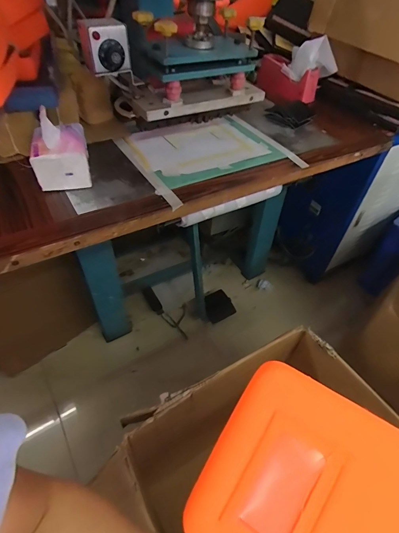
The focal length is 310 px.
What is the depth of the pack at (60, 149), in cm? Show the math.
Endpoints: (43, 107), (43, 191)
Actual size ≈ 16.3 cm
Size in pixels = 191 - 107 = 84 px
Depth = focal length · actual size / size in pixels = 310 · 16.3 / 84 = 60.2 cm
